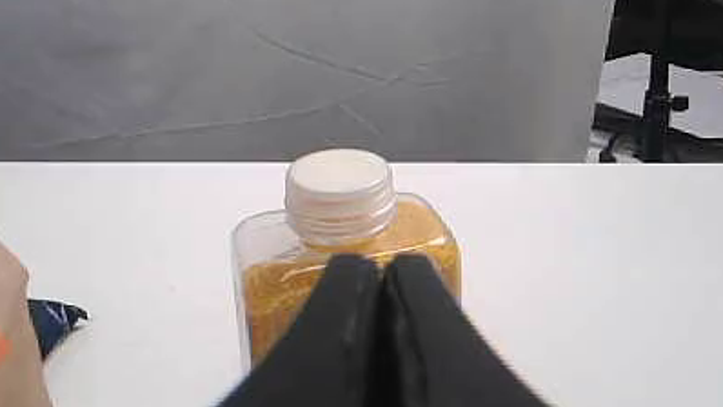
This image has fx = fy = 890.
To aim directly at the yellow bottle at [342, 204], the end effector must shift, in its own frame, down.
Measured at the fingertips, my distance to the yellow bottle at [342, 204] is 20 cm.
